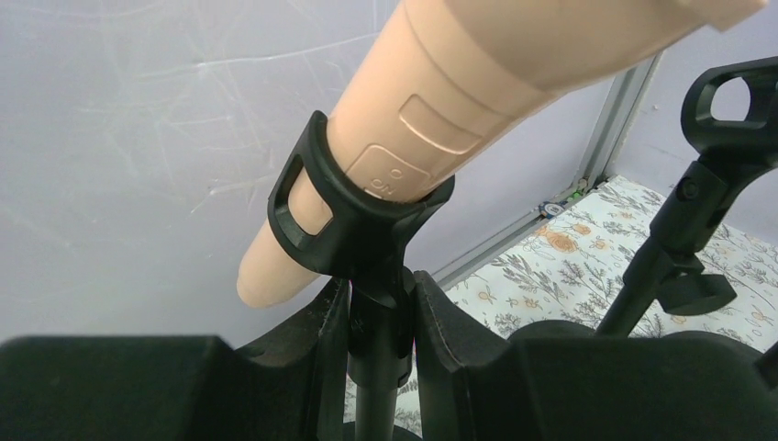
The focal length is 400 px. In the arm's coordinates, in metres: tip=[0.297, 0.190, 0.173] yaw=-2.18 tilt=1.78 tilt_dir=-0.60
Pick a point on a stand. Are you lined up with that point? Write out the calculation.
Stand: at (362, 243)
Where the gripper would land if lowered vertically: below the picture
Error right in the picture: about -0.007 m
Error up in the picture: about -0.025 m (measured in the arm's xy plane; from this camera angle, the point appears above the landing spot)
Picture right, in the arm's axes = (cos(yaw), sin(yaw)) = (cos(-2.18), sin(-2.18)) = (-0.572, -0.820)
Picture up, in the arm's axes = (-sin(yaw), cos(yaw)) = (0.820, -0.572)
Move = error right * picture right + error up * picture up = -0.007 * (-0.572, -0.820) + (-0.025) * (0.820, -0.572) = (-0.016, 0.020) m
Target = tip + move = (0.297, 0.190) + (-0.016, 0.020) = (0.281, 0.210) m
Distance to move = sqrt((-0.016)^2 + 0.020^2) = 0.026 m
Lined up (within 0.02 m)? 0.026 >= 0.02, so no
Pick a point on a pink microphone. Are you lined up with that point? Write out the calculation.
Pink microphone: at (459, 101)
Where the gripper would land if lowered vertically: below the picture
Error right in the picture: about 0.011 m
Error up in the picture: about -0.034 m (measured in the arm's xy plane; from this camera angle, the point appears above the landing spot)
Picture right, in the arm's axes = (cos(yaw), sin(yaw)) = (cos(-2.18), sin(-2.18)) = (-0.572, -0.820)
Picture up, in the arm's axes = (-sin(yaw), cos(yaw)) = (0.820, -0.572)
Move = error right * picture right + error up * picture up = 0.011 * (-0.572, -0.820) + (-0.034) * (0.820, -0.572) = (-0.034, 0.010) m
Target = tip + move = (0.297, 0.190) + (-0.034, 0.010) = (0.263, 0.200) m
Distance to move = sqrt((-0.034)^2 + 0.010^2) = 0.035 m
Lined up (within 0.02 m)? 0.035 >= 0.02, so no
